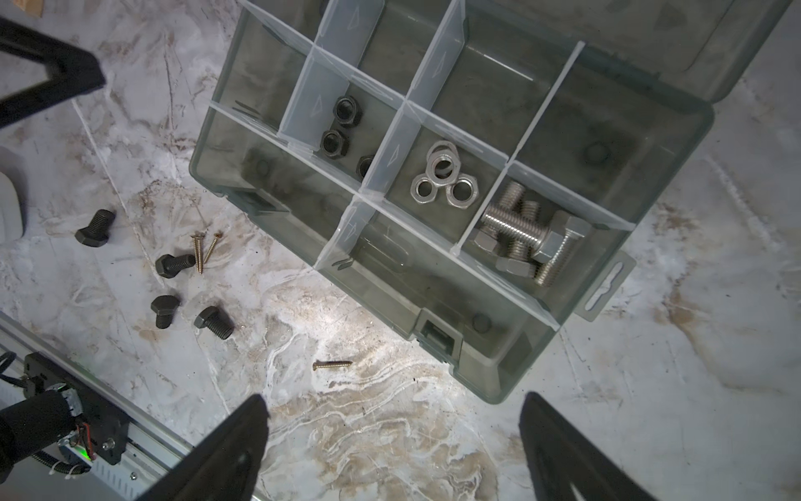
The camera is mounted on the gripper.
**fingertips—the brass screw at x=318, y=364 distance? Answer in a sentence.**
Distance is 204 millimeters.

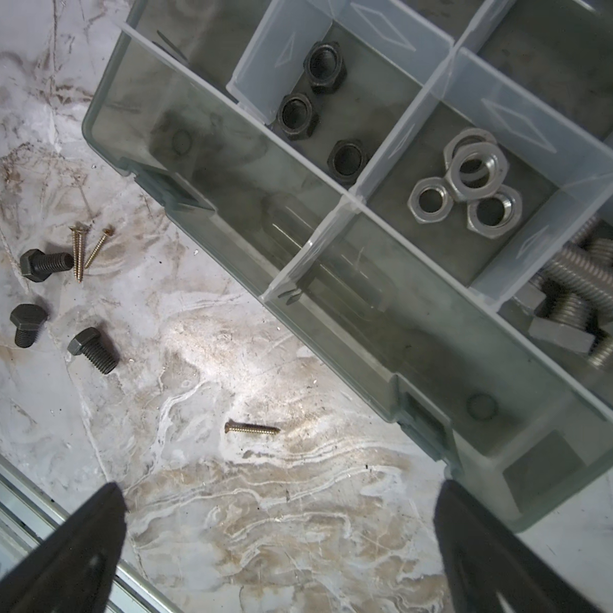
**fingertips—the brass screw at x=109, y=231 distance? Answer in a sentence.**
Distance is 233 millimeters.

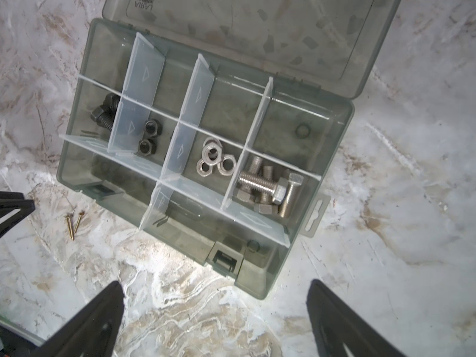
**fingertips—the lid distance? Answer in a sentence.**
Distance is 249 millimeters.

